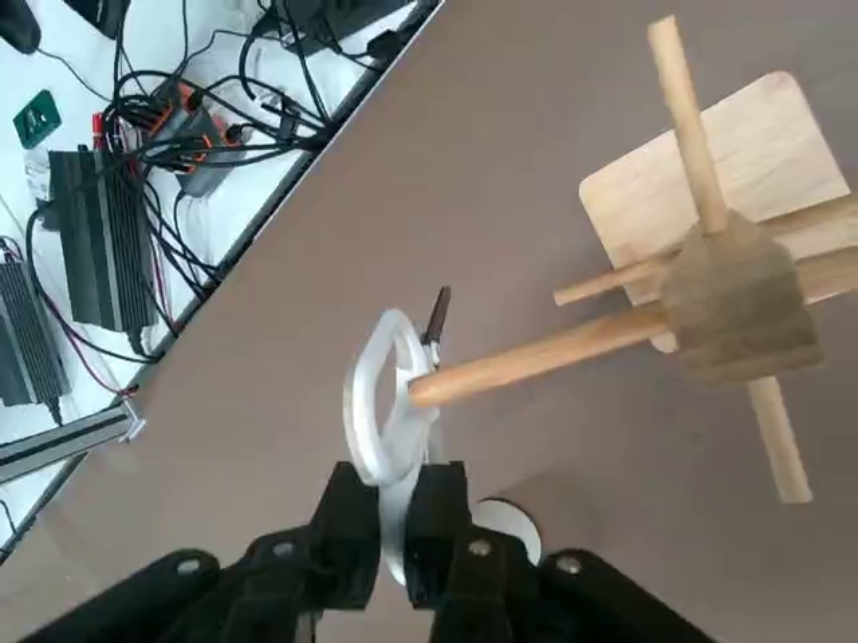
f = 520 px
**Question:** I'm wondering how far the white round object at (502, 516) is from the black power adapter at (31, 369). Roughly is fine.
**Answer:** 0.87 m

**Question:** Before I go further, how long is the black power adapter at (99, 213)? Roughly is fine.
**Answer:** 0.24 m

